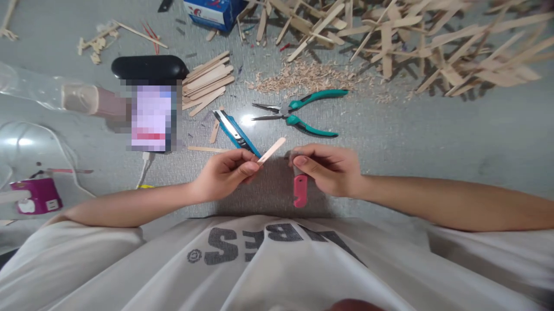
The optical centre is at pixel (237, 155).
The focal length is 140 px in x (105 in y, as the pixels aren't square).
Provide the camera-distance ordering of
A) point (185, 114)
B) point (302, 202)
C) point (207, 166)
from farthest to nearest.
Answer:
point (185, 114)
point (302, 202)
point (207, 166)

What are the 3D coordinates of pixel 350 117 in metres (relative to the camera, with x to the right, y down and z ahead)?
(0.196, -0.087, 0.241)

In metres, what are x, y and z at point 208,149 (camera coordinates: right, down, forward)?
(-0.054, -0.016, 0.271)

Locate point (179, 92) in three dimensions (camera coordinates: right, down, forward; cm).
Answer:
(-11.3, -16.6, 27.5)

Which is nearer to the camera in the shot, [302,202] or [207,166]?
[207,166]

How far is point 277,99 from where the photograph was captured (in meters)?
0.25

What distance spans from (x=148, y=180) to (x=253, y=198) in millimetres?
222

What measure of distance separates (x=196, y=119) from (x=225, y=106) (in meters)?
0.06

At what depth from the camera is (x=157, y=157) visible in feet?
0.93

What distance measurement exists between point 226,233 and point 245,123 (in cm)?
23.9

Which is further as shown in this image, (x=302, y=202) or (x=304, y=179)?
(x=302, y=202)

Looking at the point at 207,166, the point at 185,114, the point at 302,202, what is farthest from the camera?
the point at 185,114

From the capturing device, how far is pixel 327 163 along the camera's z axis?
0.602 feet

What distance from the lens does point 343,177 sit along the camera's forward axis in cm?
17.3

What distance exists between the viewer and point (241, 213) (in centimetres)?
28.5

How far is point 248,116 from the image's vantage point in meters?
0.25

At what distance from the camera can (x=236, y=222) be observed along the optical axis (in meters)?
0.23

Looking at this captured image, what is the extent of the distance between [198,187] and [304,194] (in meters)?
0.17

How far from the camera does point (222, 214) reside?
28.8 cm

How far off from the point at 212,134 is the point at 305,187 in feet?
0.65

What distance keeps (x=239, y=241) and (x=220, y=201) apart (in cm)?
10.5

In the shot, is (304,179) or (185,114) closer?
(304,179)

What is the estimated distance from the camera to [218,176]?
194 mm
